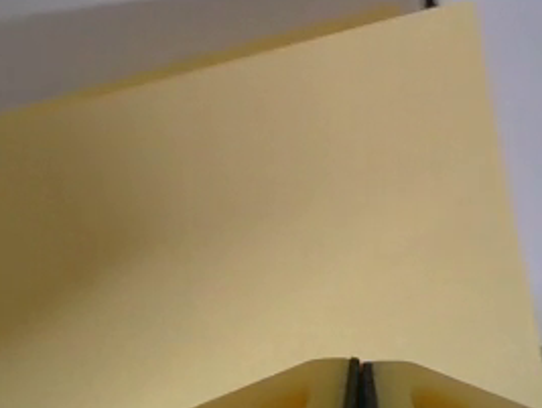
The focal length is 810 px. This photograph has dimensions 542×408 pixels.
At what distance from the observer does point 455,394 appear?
82 millimetres

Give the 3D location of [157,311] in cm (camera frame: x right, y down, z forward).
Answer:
(-1.5, 1.5, 11.6)

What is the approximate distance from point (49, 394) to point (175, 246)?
0.083 feet

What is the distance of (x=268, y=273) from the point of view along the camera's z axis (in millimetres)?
123

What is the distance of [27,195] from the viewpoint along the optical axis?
0.352 feet

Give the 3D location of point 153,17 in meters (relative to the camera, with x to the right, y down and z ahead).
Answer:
(-0.019, -0.031, 0.131)

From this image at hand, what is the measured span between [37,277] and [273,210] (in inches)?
1.34

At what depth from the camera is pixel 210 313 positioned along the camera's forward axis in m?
0.12

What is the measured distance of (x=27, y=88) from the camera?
122 millimetres

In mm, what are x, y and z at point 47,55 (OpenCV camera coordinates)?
(-33, -23, 123)

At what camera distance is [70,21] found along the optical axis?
12.4 cm

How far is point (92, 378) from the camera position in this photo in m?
0.12

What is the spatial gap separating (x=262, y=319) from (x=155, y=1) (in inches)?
2.12

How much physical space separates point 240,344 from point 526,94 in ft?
0.31

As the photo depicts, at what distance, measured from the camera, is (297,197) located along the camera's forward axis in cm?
12.4

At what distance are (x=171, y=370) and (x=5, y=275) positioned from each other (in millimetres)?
27

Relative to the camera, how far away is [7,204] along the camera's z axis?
0.352 feet
